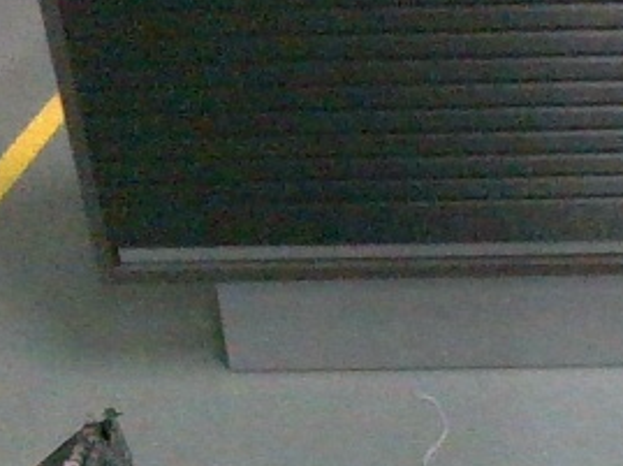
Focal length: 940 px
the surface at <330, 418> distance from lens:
910 millimetres
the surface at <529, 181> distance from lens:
812 millimetres
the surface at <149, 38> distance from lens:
782 millimetres
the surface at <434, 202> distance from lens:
830 millimetres
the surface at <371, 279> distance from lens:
896 millimetres
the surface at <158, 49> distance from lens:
787 millimetres
